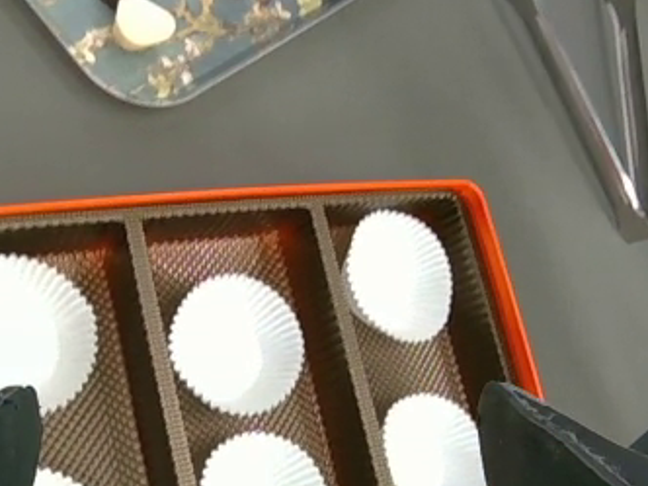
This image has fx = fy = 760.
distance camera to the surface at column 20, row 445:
0.131 m
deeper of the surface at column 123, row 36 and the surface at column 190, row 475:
the surface at column 123, row 36
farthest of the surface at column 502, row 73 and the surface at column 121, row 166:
the surface at column 502, row 73
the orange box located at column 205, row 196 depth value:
0.371 m
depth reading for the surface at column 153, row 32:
0.431 m
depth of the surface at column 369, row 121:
0.515 m
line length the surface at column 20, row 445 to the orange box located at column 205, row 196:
0.247 m
